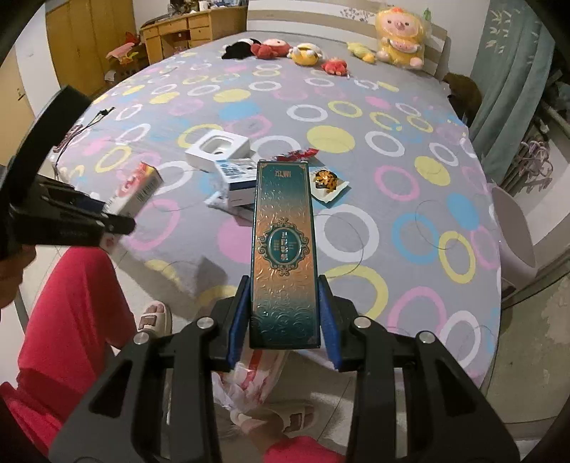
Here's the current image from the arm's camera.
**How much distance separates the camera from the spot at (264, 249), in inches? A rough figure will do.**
5

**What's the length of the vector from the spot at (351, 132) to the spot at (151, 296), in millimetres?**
532

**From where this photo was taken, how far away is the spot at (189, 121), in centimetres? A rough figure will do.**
48

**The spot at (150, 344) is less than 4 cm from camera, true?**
no

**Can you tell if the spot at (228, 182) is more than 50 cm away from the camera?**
no

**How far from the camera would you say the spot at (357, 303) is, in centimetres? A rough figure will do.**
27

